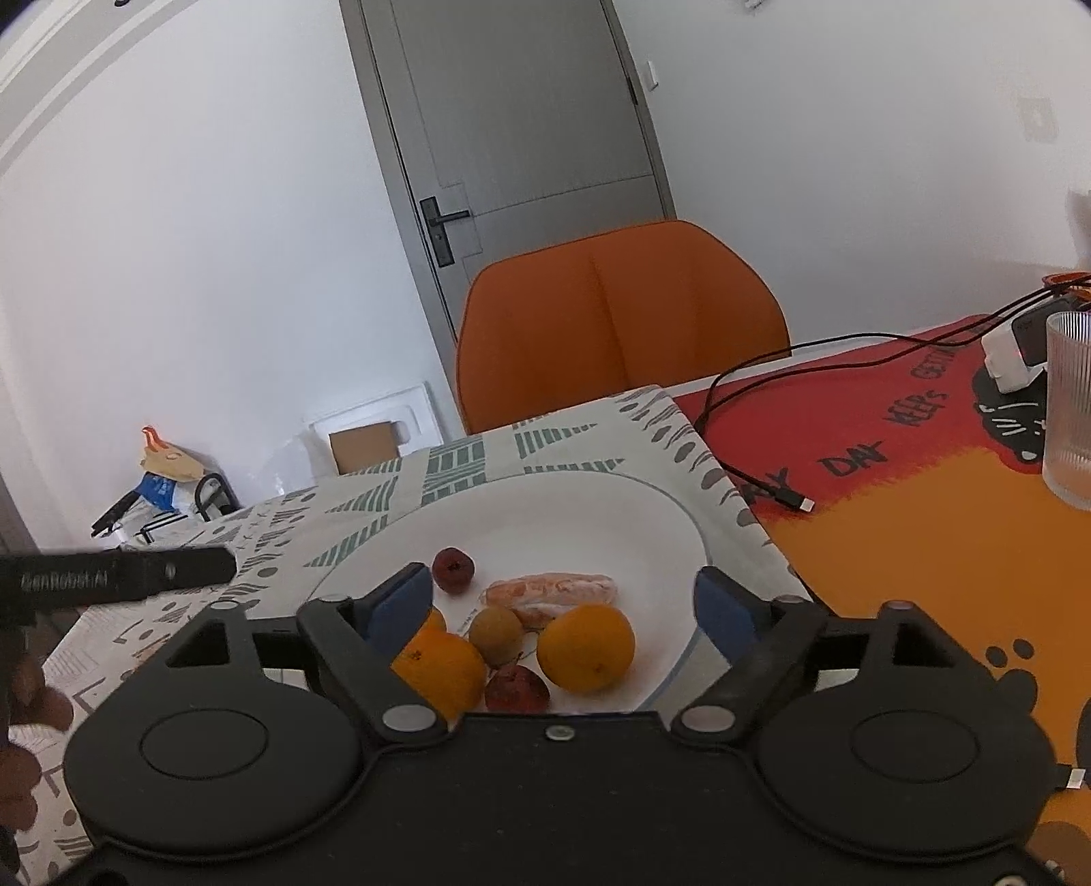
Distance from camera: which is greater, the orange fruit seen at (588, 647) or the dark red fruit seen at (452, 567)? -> The dark red fruit.
